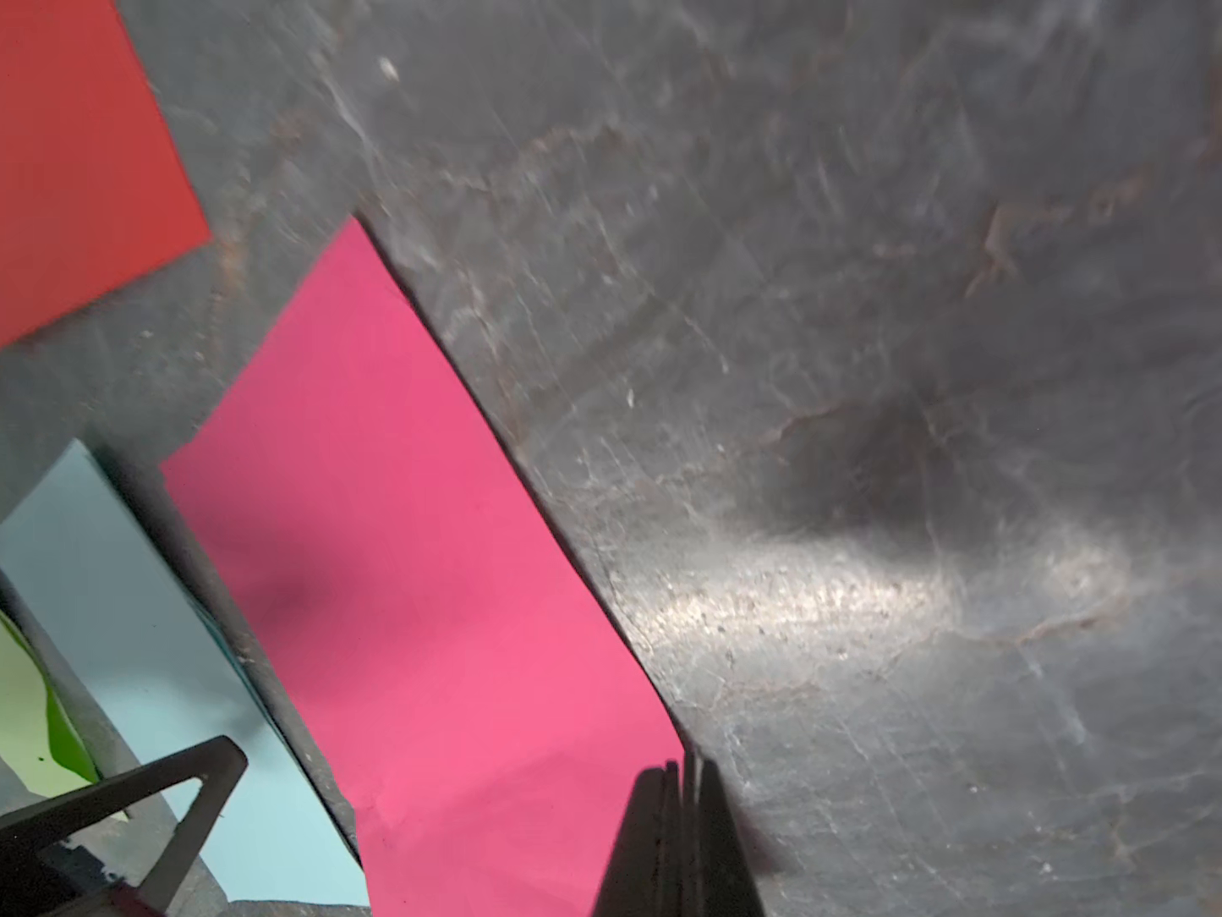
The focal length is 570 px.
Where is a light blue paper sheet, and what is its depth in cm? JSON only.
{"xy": [82, 565], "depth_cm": 25.5}
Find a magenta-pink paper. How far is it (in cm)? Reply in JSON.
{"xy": [459, 674], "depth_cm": 18.5}
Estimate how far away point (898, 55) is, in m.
0.093
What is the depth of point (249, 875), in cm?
30.6
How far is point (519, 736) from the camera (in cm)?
18.4
